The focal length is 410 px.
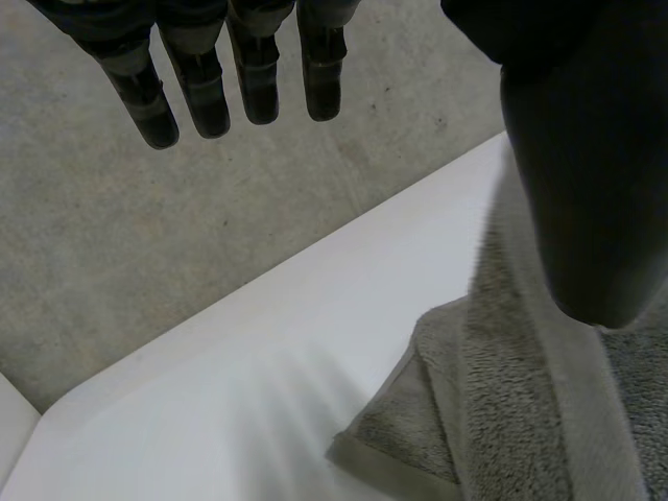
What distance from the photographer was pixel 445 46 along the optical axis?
71.8cm

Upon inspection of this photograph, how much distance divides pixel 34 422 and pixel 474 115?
85.2 centimetres

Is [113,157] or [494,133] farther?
[494,133]

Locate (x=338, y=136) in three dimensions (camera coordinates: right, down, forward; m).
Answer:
(0.006, -0.195, 0.676)

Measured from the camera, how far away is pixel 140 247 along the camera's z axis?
593 mm

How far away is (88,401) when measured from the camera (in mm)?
525

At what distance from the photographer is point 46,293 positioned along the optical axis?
56.0cm

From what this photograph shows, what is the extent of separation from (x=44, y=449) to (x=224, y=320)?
0.799 feet

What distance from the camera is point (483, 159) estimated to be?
691 mm

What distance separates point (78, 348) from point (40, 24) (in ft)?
1.407

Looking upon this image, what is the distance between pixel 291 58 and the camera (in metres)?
0.624

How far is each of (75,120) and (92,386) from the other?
0.362m

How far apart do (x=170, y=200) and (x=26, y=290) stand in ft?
0.735

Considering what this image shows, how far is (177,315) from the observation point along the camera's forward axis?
2.066ft

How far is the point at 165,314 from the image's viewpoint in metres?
0.623

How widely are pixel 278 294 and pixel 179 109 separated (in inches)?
11.77

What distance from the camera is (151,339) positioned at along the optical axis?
62.1 cm

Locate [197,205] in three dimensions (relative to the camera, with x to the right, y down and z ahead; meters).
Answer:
(-0.205, -0.073, 0.613)

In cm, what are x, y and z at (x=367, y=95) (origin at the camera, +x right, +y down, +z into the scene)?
(5.5, -26.5, 68.2)
